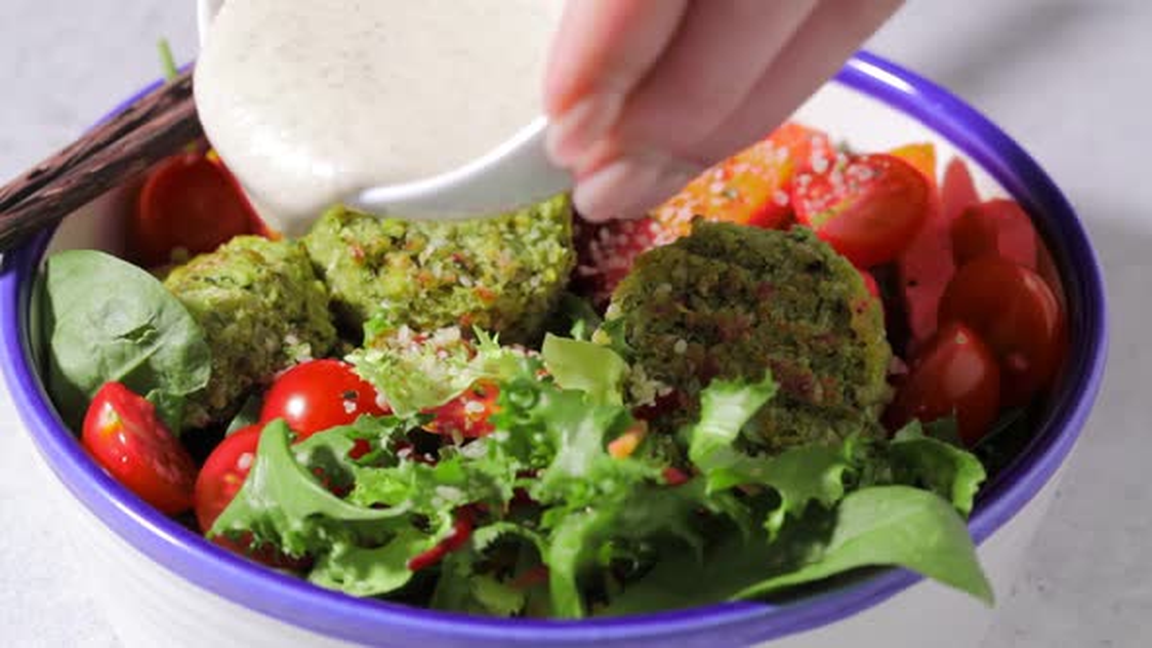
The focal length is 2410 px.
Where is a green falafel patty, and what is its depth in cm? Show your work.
Location: (756, 330)
Endpoints: (619, 285), (885, 373)
Size in pixels = sqrt((885 - 619)**2 + (373 - 285)**2) = 280 px
True size ~ 5.0 cm
Depth = focal length * true size / size in pixels = 2410 * 5.0 / 280 = 43.0 cm
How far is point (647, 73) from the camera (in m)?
0.36
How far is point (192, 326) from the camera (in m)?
0.42
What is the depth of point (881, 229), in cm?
47.8
